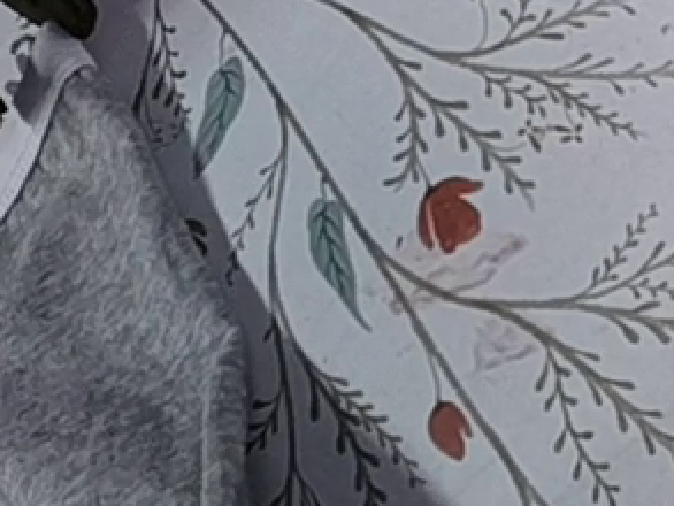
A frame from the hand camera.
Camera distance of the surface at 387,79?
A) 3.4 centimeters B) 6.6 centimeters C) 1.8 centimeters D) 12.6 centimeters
D) 12.6 centimeters
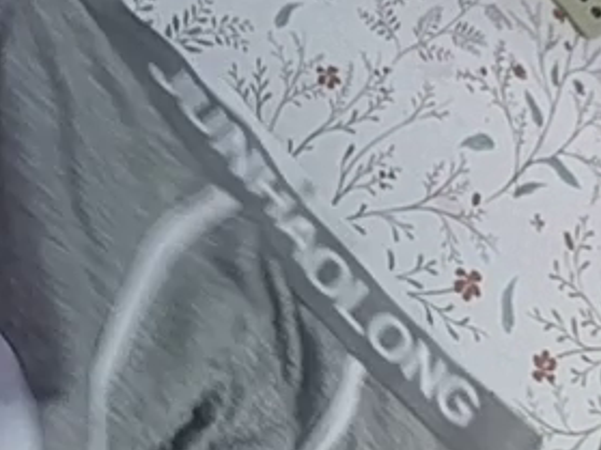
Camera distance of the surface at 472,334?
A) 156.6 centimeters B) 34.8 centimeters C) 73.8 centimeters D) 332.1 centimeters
B) 34.8 centimeters
